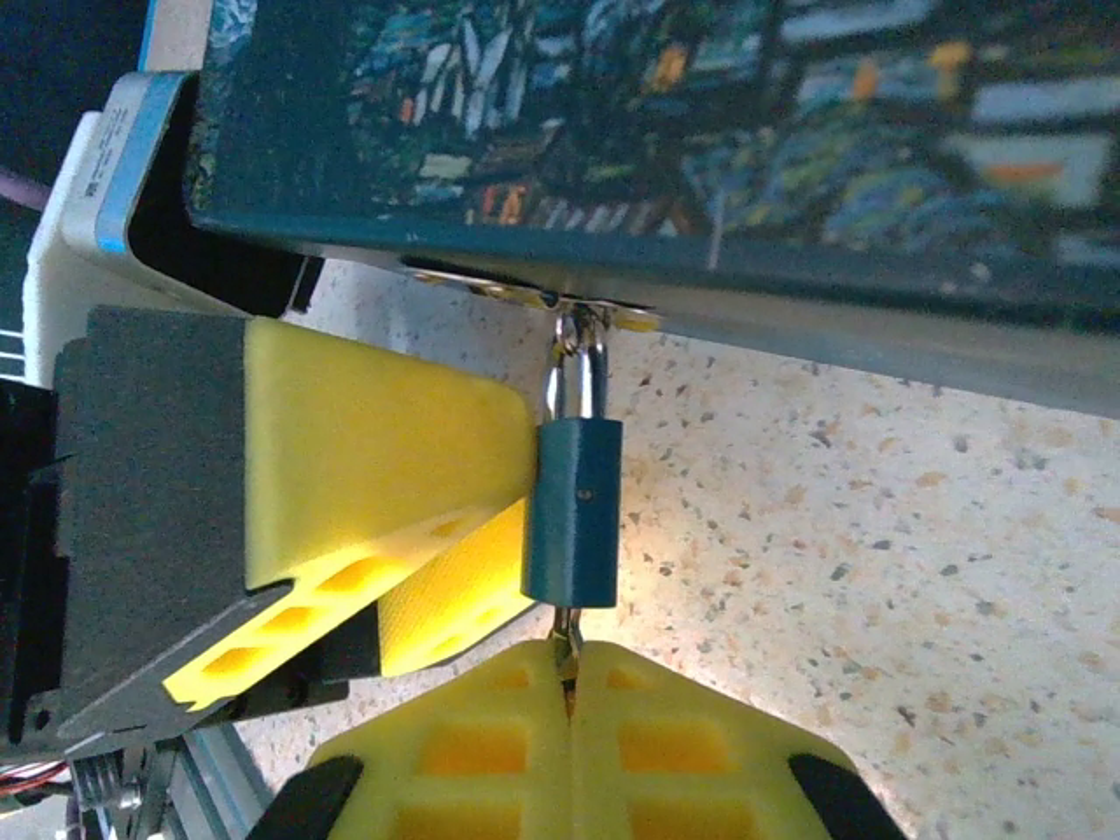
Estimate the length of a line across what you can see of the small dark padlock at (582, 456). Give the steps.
Actual size ≈ 1.1 cm
Edge pixels: (538, 453), (620, 459)
Apparent size = sqrt((620 - 538)^2 + (459 - 453)^2) = 82 px
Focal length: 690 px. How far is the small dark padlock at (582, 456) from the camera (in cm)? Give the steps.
Depth = focal length * actual size / apparent size = 690 * 1.1 / 82 = 9.3 cm
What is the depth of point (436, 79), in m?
0.073
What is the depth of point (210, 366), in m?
0.085
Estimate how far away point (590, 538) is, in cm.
9.0
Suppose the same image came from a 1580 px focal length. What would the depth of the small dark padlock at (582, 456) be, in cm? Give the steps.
Depth = focal length * actual size / apparent size = 1580 * 1.1 / 82 = 21.2 cm
